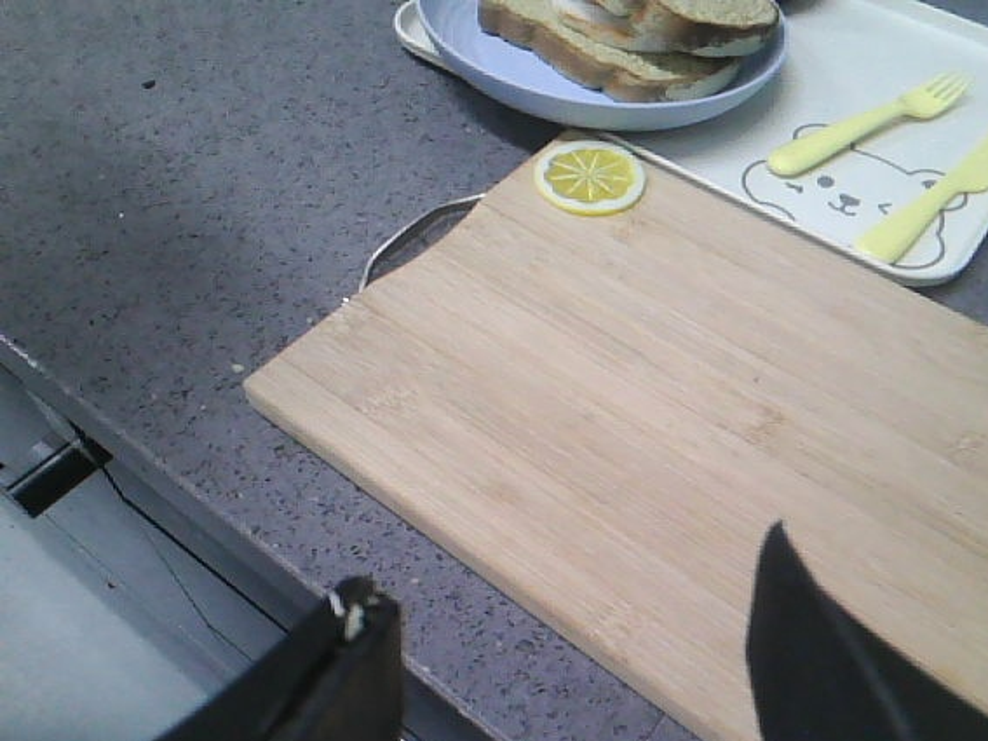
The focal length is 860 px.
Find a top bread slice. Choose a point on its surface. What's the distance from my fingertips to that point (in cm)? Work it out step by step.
Where the fingertips would meet: pixel (574, 633), depth: about 11.7 cm
Top bread slice: pixel (729, 30), depth: about 47.5 cm
Forward = object depth - fingertip depth = 47.5 - 11.7 = 35.8 cm
Right of the fingertips: about 9.4 cm
Down from the fingertips: about -23.4 cm
Straight-line distance = sqrt(forward^2 + right^2 + down^2) = sqrt(35.8^2 + 9.4^2 + (-23.4)^2) = 43.8 cm
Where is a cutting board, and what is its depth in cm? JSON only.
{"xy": [595, 401], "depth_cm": 36.7}
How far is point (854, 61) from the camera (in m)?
0.562
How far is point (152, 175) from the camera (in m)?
0.463
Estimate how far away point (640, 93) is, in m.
0.485
